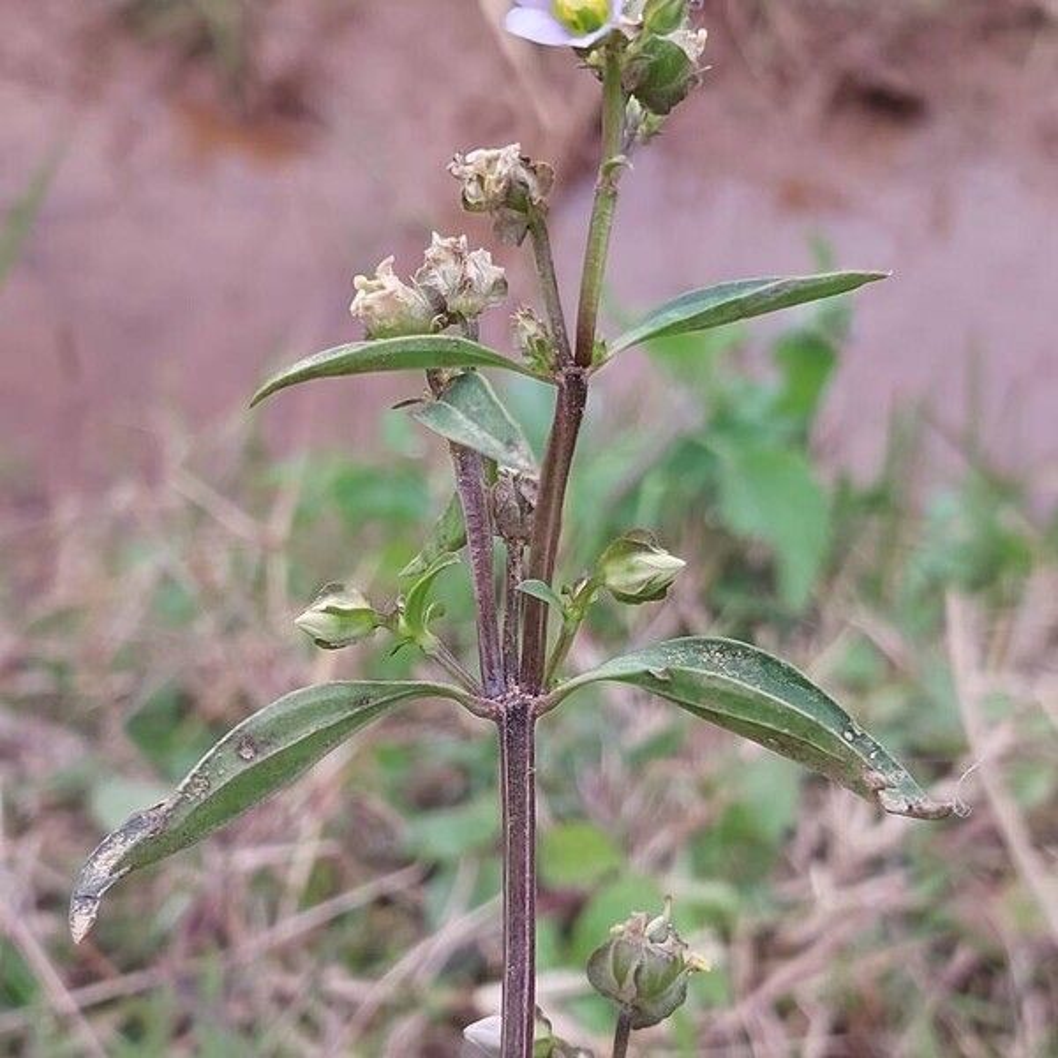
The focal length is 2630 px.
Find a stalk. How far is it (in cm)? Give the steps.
Location: (542, 568)
Endpoints: (506, 1055), (612, 53)
Span in pixels = √((612 - 506)² + (1055 - 53)²) = 1008 px
True span ≈ 11.1 cm
Depth = focal length × true span / span in pixels = 2630 × 11.1 / 1008 = 29.0 cm
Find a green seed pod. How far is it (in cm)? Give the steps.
Location: (644, 968)
Endpoints: (639, 1027), (665, 901)
Span in pixels = √((665 - 639)² + (1027 - 901)²) = 129 px
True span ≈ 1.5 cm
Depth = focal length × true span / span in pixels = 2630 × 1.5 / 129 = 30.6 cm
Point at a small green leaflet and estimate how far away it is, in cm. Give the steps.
Location: (240, 776)
Endpoints: (71, 900), (445, 685)
Span in pixels = √((445 - 71)² + (900 - 685)²) = 431 px
True span ≈ 4.7 cm
Depth = focal length × true span / span in pixels = 2630 × 4.7 / 431 = 28.7 cm
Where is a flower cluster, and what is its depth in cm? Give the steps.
Location: (429, 291)
Endpoints: (353, 314), (501, 268)
Span in pixels = √((501 - 353)² + (314 - 268)²) = 155 px
True span ≈ 1.7 cm
Depth = focal length × true span / span in pixels = 2630 × 1.7 / 155 = 28.8 cm
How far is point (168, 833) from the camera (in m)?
0.28
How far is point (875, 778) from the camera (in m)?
0.28
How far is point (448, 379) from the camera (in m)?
0.29
